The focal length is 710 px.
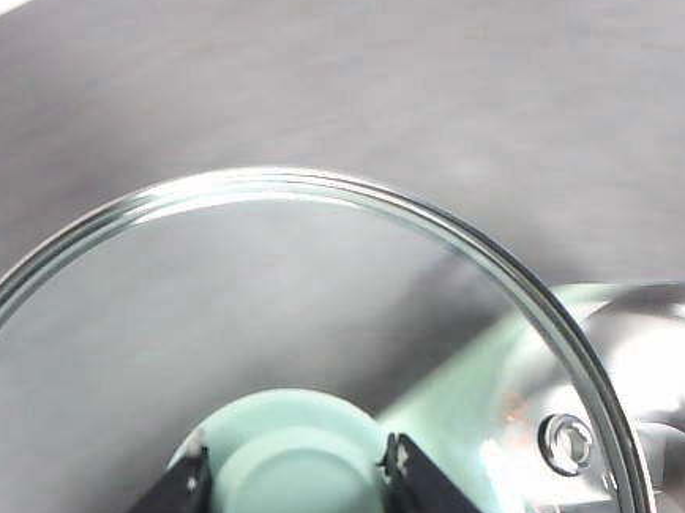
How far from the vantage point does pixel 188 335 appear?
1.367ft

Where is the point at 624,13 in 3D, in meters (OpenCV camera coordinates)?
(0.207, -0.179, 0.557)

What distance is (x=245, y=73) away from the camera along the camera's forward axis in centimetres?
50.1

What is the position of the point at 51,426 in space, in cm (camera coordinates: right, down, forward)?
(-16.2, 9.5, 38.8)

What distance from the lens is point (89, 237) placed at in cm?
15.4

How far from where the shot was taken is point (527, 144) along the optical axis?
500 millimetres

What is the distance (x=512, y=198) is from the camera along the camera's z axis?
48.1cm

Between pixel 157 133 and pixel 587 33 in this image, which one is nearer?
pixel 157 133

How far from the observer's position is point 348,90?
1.653ft

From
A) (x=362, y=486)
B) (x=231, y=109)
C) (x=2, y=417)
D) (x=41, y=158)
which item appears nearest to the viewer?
(x=362, y=486)

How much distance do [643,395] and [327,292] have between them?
0.185 m

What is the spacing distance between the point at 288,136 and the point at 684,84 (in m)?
0.286

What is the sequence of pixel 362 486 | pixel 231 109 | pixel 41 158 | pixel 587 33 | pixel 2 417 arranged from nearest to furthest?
pixel 362 486 < pixel 2 417 < pixel 41 158 < pixel 231 109 < pixel 587 33

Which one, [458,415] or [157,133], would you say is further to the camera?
[157,133]

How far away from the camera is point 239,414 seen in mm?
117

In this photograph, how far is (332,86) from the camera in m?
0.504

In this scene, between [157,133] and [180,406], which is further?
[157,133]

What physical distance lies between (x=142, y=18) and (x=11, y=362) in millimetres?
259

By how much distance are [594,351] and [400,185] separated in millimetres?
319

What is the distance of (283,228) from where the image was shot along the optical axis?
454 millimetres

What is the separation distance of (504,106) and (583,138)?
0.187 feet

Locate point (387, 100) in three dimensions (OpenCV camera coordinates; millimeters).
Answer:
(31, -108, 503)

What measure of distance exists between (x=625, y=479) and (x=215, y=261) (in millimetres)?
319
